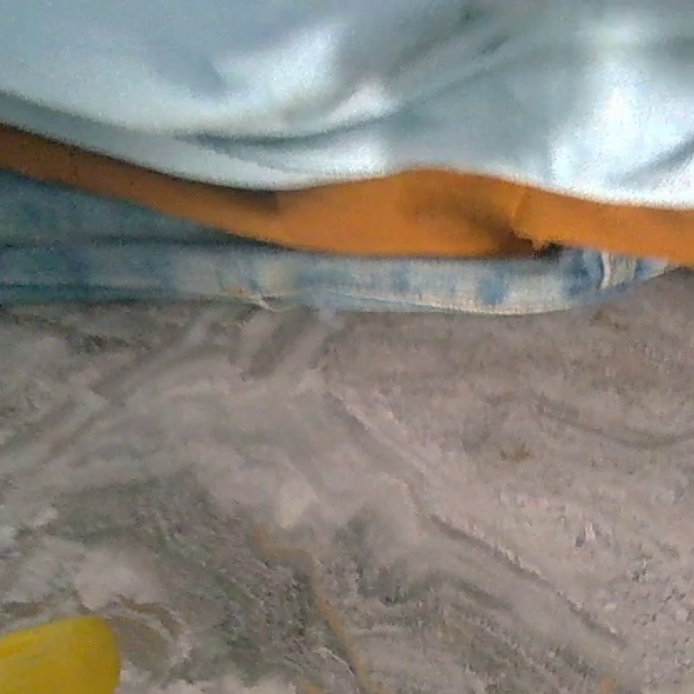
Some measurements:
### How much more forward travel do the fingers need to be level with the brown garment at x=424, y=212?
about 0.138 m

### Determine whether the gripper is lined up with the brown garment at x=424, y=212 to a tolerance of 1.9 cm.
no

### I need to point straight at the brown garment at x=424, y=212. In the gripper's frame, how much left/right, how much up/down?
left: 0.004 m / up: 0.037 m

